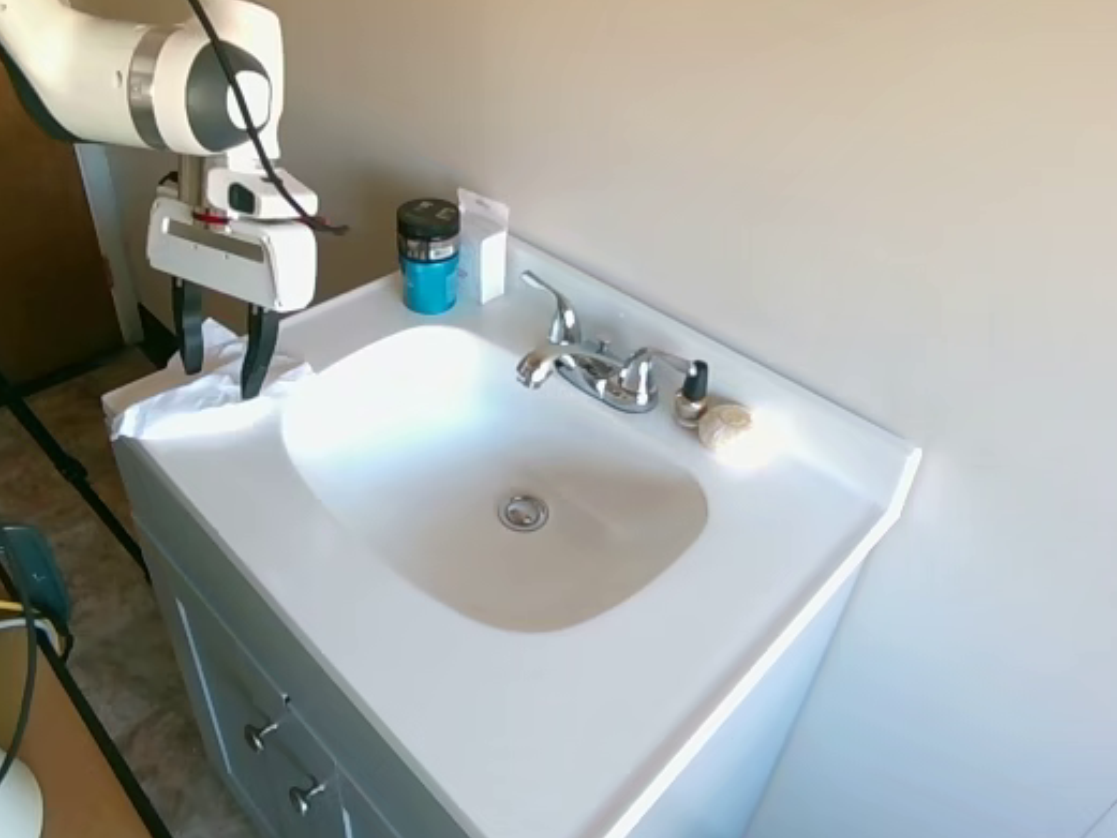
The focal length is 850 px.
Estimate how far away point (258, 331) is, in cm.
76.4
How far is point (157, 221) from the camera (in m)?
0.814
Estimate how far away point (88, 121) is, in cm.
64.5
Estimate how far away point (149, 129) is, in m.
0.639
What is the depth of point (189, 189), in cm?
73.7
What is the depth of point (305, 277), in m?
0.740
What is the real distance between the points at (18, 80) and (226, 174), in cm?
16.5
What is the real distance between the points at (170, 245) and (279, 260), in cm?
15.8
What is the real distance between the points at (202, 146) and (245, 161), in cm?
8.4
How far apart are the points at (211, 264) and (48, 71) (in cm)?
21.1
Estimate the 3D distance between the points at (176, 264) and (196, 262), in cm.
3.0
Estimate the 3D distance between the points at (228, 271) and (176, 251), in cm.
7.7
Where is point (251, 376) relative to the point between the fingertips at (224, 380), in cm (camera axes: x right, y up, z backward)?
3.8, 0.6, 3.9
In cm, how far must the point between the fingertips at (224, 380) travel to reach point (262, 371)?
5.5
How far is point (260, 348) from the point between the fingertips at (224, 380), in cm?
7.3
